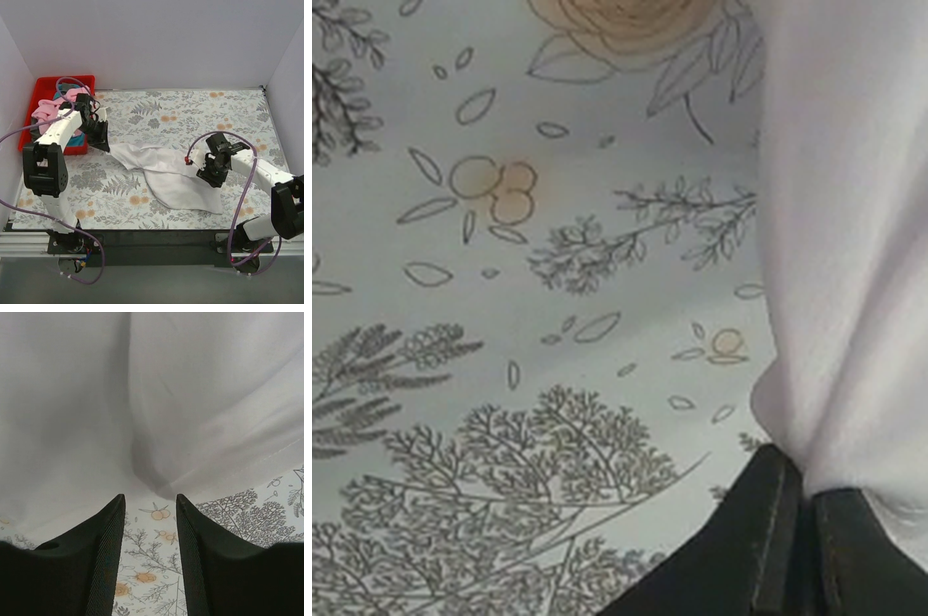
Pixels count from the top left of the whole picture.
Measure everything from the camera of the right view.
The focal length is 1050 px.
1. What's the z-distance of point (597,484) from the camera in millimeters? A rough figure will do. Answer in a sentence.
The estimated depth of point (597,484) from the camera is 259 mm.
2. What's the z-distance of point (785,301) from the camera in millimeters? A rough figure will do. Answer in a sentence.
The estimated depth of point (785,301) from the camera is 136 mm.
3. What's the z-distance of point (725,484) from the camera in millimeters? A rough figure will do. Answer in a sentence.
The estimated depth of point (725,484) from the camera is 271 mm.
4. What's the z-distance of point (650,497) from the camera in millimeters? A rough figure will do. Answer in a sentence.
The estimated depth of point (650,497) from the camera is 266 mm.
5. What's the z-distance of point (717,274) from the camera in millimeters? A rough figure will do. Answer in a sentence.
The estimated depth of point (717,274) from the camera is 235 mm.
6. What's the z-distance of point (358,423) from the camera in millimeters? A rough figure will do. Answer in a sentence.
The estimated depth of point (358,423) from the camera is 232 mm.
7. Tell me the distance from the viewpoint to point (862,447). [millimeters] A rough figure will do. Answer in a sentence.
The estimated depth of point (862,447) from the camera is 129 mm.
8. What distance is there between point (358,423) and point (862,447) in millimeters? A rough figure will do. Answer in a sentence.
A string stretched from point (358,423) to point (862,447) would measure 134 mm.
